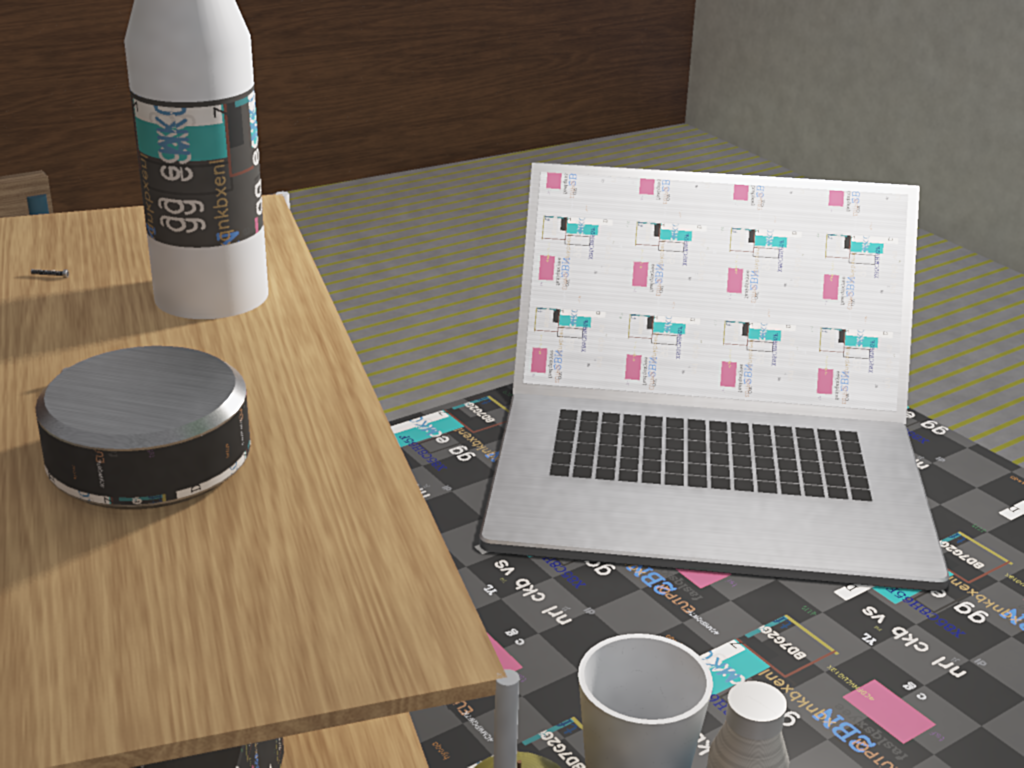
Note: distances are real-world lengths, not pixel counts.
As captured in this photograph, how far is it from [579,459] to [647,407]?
11.4cm

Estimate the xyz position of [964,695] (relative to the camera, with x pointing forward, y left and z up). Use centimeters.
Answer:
(89.2, -30.4, -20.9)

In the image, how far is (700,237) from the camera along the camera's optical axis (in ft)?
4.009

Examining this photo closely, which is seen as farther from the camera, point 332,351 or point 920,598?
point 920,598

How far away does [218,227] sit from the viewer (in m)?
0.667

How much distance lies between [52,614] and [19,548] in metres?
0.047

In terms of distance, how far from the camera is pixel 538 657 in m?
0.915

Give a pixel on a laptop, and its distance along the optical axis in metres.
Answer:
(716, 379), 1.207 metres

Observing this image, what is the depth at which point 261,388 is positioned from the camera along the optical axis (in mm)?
625

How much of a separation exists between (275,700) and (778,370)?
0.837 meters

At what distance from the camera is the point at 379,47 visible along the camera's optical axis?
4.231m

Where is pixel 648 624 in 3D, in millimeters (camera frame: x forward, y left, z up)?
(950, -98, -172)

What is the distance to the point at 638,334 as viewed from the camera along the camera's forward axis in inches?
47.92

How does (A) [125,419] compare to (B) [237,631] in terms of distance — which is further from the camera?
(A) [125,419]

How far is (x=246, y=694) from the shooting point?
0.441 m

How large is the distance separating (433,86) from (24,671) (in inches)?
161.04

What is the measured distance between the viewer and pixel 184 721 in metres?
0.429

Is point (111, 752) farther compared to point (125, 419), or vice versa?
point (125, 419)
